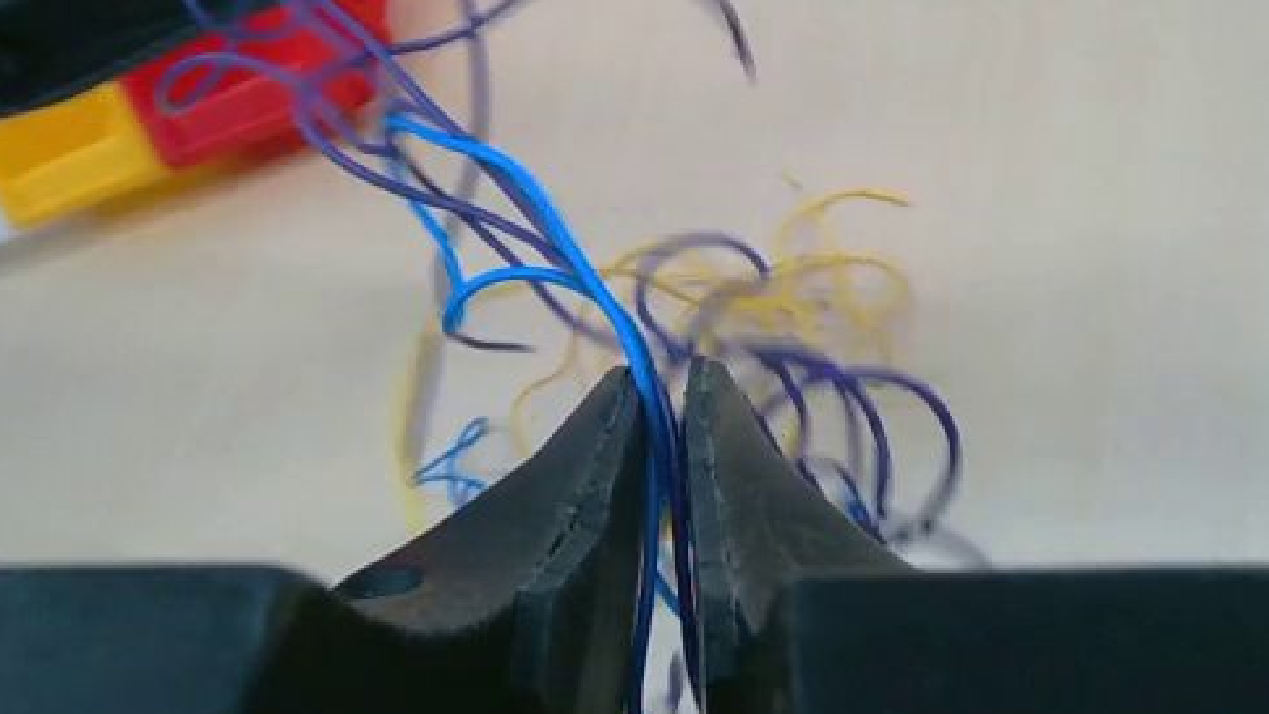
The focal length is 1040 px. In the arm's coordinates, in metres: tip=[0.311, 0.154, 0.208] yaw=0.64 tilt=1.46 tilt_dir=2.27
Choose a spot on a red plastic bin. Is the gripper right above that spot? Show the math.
Red plastic bin: at (242, 111)
Where the gripper would land: (979, 642)
Gap right in the image ≈ -0.318 m
Gap up in the image ≈ 0.276 m
Image right, in the arm's axes = (cos(yaw), sin(yaw)) = (cos(0.64), sin(0.64)) = (0.802, 0.597)
Image up, in the arm's axes = (-sin(yaw), cos(yaw)) = (-0.597, 0.802)
Move = gap right · image right + gap up · image up = -0.318 · (0.802, 0.597) + 0.276 · (-0.597, 0.802) = (-0.420, 0.032) m
New position = tip + move = (0.311, 0.154) + (-0.420, 0.032) = (-0.109, 0.186) m
Distance to move = √((-0.420)² + 0.032²) = 0.421 m
Lined up (within 0.02 m)? 0.421 ≥ 0.02, so no
